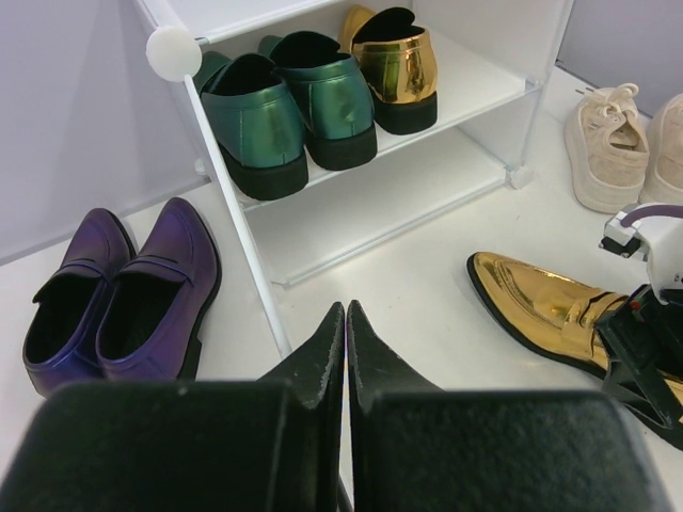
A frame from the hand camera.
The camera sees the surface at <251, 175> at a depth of 16.7 inches.
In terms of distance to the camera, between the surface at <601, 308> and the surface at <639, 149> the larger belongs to the surface at <639, 149>.
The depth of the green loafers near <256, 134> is 15.7 inches.
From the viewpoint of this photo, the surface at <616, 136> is 23.2 inches away.
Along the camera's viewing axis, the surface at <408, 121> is 19.2 inches out.
